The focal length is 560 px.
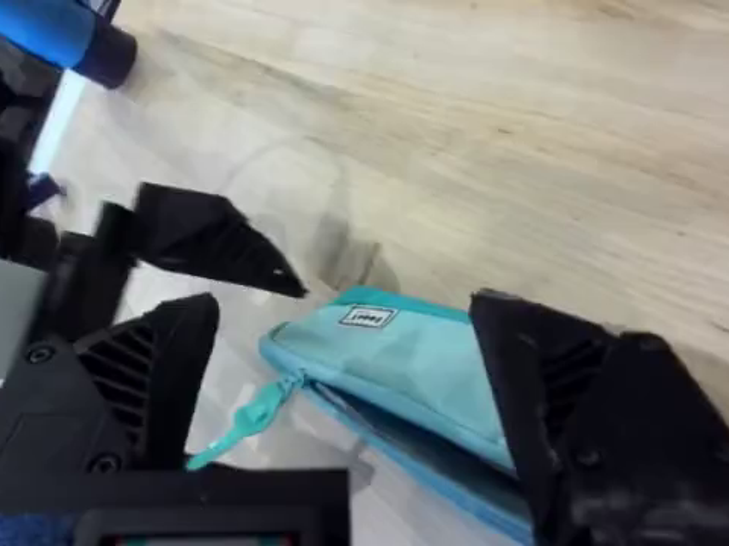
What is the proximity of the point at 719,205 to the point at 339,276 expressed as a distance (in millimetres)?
234

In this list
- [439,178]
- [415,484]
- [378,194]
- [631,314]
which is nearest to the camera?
[631,314]

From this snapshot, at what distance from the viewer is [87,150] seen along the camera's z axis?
2.289 ft

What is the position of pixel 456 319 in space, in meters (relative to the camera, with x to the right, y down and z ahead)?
(0.049, 0.025, 0.300)

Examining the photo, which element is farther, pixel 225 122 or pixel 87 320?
pixel 225 122

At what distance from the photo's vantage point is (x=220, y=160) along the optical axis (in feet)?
1.719

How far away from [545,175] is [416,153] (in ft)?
0.310

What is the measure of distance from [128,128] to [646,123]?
557 millimetres

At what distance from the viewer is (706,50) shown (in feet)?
0.963

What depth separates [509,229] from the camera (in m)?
0.337

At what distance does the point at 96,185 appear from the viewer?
0.660 metres

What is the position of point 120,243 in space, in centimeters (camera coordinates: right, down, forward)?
(-12.7, -1.5, 28.4)

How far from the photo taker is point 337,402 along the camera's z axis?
270 mm

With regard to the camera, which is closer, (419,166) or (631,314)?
(631,314)

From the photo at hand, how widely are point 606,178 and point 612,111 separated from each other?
1.56 inches

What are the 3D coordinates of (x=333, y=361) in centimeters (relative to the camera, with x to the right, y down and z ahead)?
(-1.6, 4.5, 28.0)

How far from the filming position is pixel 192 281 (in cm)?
50.8

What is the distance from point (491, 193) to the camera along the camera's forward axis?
34.9 centimetres

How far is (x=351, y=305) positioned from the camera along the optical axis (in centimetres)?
34.6

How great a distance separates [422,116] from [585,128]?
11.4 centimetres

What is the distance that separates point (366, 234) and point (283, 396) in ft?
0.530

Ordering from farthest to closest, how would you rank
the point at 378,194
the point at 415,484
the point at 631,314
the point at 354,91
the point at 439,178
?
the point at 354,91
the point at 378,194
the point at 439,178
the point at 415,484
the point at 631,314
